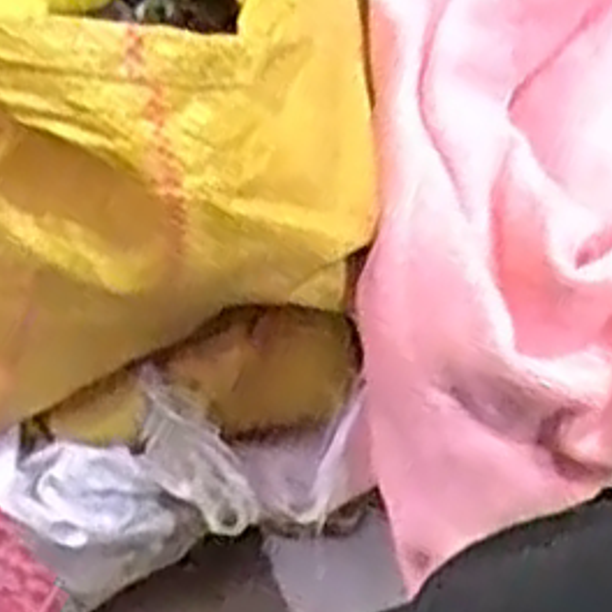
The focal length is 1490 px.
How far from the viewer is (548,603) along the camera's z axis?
0.394m

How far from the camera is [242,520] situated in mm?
605

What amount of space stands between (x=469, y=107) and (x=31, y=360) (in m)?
0.200

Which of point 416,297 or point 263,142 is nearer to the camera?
point 263,142

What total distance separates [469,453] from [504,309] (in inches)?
2.34

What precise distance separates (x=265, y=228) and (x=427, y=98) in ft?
0.381

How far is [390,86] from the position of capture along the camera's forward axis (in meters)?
0.505

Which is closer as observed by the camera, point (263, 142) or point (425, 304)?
point (263, 142)

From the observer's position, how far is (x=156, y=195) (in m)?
0.381

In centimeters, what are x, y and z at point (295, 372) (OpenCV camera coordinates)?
(-0.4, 2.8, 63.3)

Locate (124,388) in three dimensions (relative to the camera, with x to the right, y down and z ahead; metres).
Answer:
(-0.073, 0.033, 0.614)

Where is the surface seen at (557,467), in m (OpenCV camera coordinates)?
(0.089, 0.057, 0.522)

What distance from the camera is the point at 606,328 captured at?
0.493 m

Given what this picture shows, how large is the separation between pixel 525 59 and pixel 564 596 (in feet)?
0.670

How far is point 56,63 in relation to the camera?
357 millimetres

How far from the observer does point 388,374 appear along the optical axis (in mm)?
507

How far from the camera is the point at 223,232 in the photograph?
399mm

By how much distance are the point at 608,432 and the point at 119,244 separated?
192 millimetres

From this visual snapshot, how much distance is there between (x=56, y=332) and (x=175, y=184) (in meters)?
0.201

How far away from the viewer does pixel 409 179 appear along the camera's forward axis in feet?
1.607
